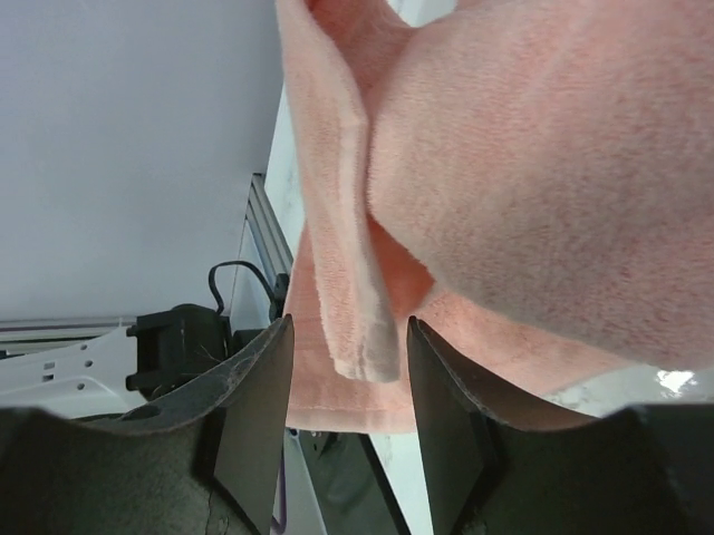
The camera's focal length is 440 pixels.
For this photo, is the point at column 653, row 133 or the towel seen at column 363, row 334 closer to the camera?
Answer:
the point at column 653, row 133
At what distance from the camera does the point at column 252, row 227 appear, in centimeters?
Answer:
around 63.5 centimeters
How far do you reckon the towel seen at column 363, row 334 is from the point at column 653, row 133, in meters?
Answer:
around 0.108 meters
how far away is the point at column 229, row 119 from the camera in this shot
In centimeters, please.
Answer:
around 58.7 centimeters
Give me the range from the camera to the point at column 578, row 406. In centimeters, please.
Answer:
around 17.2 centimeters
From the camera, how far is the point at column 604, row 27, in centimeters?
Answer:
around 8.5 centimeters
